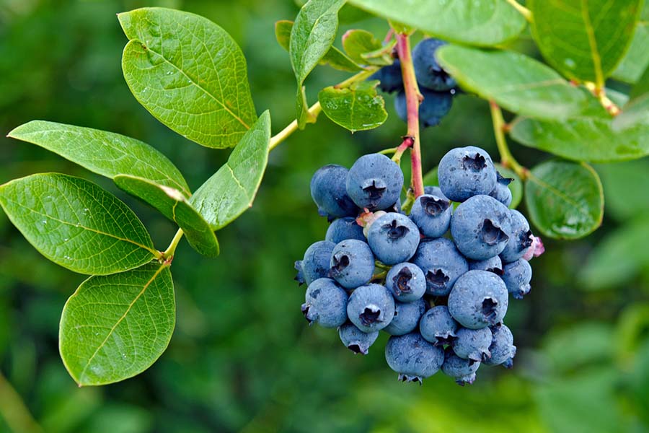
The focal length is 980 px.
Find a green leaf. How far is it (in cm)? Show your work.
Position in the image: (102, 152)
Edge pixels: (16, 128), (186, 182)
Size in the image = sqrt((186 - 16)**2 + (182 - 128)**2) = 178 px
Real size ~ 4.1 cm
Depth = focal length * real size / size in the image = 980 * 4.1 / 178 = 22.6 cm
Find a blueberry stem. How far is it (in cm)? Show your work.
Position in the image: (411, 109)
Edge pixels: (404, 34), (420, 194)
Size in the image = sqrt((420 - 404)**2 + (194 - 34)**2) = 161 px
Real size ~ 4.0 cm
Depth = focal length * real size / size in the image = 980 * 4.0 / 161 = 24.3 cm
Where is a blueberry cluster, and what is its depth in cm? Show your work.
Position in the image: (419, 263)
Edge pixels: (313, 198), (505, 311)
Size in the image = sqrt((505 - 313)**2 + (311 - 198)**2) = 223 px
Real size ~ 5.1 cm
Depth = focal length * real size / size in the image = 980 * 5.1 / 223 = 22.4 cm
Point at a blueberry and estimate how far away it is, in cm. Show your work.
Position in the image: (481, 227)
Edge pixels: (476, 259), (486, 195)
Size in the image = sqrt((486 - 476)**2 + (259 - 195)**2) = 65 px
Real size ~ 1.4 cm
Depth = focal length * real size / size in the image = 980 * 1.4 / 65 = 21.1 cm
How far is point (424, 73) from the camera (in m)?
0.278
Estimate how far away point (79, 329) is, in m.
0.227
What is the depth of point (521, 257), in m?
0.239
